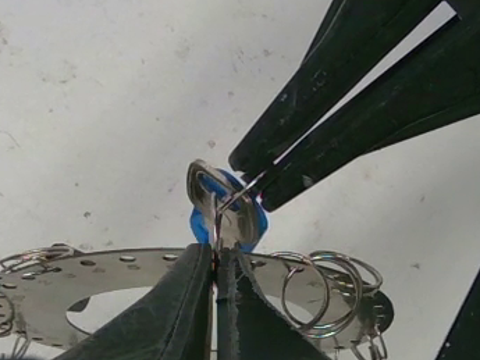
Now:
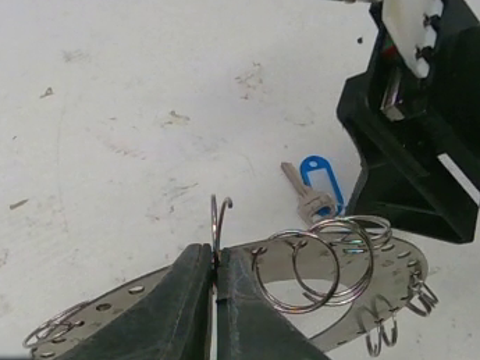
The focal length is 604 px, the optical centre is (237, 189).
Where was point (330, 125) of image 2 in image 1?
[95, 76]
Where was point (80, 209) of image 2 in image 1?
out of view
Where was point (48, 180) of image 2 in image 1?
out of view
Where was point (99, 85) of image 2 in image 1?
out of view
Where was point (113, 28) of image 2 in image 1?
out of view
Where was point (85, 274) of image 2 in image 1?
out of view
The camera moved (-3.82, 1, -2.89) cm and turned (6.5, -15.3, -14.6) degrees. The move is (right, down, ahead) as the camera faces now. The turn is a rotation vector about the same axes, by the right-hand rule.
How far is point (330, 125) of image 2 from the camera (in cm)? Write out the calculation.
In image 1: (95, 76)
Lens distortion: small
Corrected for the turn = (95, 76) rotated by (-6.5, 15.3, 14.6) degrees = (281, 136)
Disparity in x = 281 − 330 = -49 px
Pixels from centre = 281 − 237 = 44 px
Depth = (focal length × move right − pixels from centre × move ahead) ÷ disparity = (604 × (-3.82) − 44 × (-2.89)) ÷ (-49) = (-2307.28 − (-127.16)) ÷ (-49) = -2180.12 ÷ (-49) = 44.5 cm
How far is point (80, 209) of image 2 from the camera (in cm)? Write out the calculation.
In image 1: out of view, so can't triangulate
Depth by eye ≈ 39.7 cm
